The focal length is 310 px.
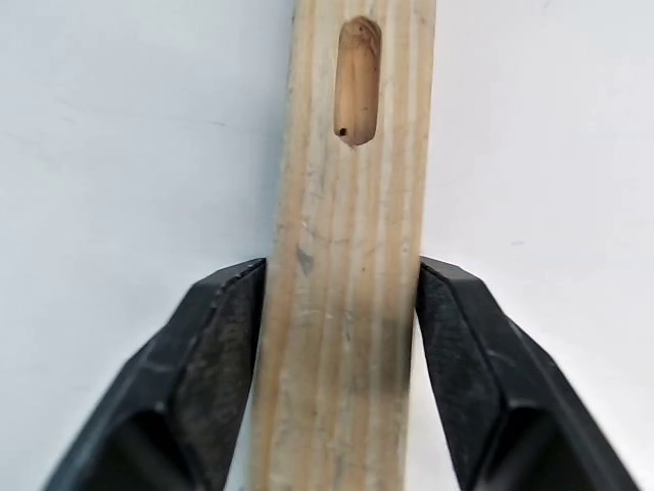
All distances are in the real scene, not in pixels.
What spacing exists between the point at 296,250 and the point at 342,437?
4.8cm

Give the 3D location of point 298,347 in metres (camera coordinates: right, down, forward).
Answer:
(-0.009, 0.023, 0.079)

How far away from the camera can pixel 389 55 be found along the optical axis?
0.086 m

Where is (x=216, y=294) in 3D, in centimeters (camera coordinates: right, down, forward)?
(-2.6, 0.8, 6.9)

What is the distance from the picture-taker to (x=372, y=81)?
9.1 cm

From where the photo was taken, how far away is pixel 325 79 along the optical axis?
0.282 feet

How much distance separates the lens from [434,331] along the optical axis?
77 millimetres

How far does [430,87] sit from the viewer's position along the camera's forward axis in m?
0.088

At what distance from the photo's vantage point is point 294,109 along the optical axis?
0.086m

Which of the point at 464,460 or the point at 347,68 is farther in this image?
the point at 347,68

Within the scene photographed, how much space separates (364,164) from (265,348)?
2.16 inches

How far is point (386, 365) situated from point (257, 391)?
34 mm

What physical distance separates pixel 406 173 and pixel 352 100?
28 millimetres

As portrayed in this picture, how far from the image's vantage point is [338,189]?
8.2cm

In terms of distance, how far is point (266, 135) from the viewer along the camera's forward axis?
10.3 cm

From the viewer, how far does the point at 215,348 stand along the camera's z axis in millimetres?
63

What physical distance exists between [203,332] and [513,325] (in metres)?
0.061

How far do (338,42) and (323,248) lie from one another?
0.187 ft

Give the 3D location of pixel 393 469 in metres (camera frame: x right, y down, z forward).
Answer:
(0.016, 0.055, 0.081)

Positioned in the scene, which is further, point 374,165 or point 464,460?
point 374,165
